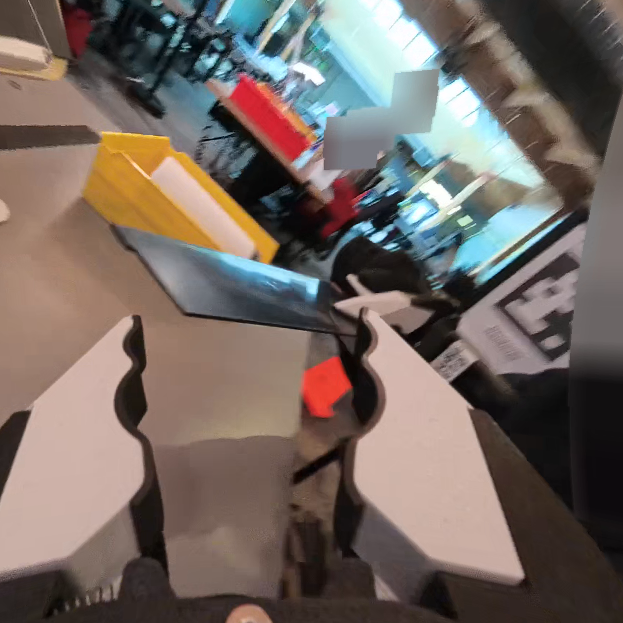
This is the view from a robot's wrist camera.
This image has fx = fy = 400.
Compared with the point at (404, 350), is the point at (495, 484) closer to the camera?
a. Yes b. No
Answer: a
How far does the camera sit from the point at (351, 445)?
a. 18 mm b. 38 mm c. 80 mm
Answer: c
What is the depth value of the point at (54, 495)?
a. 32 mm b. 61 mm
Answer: b
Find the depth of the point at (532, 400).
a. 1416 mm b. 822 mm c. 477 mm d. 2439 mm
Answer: c
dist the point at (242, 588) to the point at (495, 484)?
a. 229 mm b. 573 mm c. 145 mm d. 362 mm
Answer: d
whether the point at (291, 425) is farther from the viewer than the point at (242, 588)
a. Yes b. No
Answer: a
